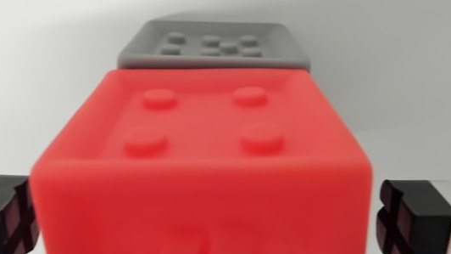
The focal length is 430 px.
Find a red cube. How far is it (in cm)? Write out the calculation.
Location: (183, 172)
Edge pixels: (31, 173), (370, 173)
Span in the image = 370 - 31 = 339 px
Real span: about 5.3 cm
Distance from the camera = focal length * real span / span in the image = 430 * 5.3 / 339 = 6.7 cm
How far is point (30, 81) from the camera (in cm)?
17.4
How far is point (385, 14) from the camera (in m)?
0.17
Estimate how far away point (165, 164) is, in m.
0.07
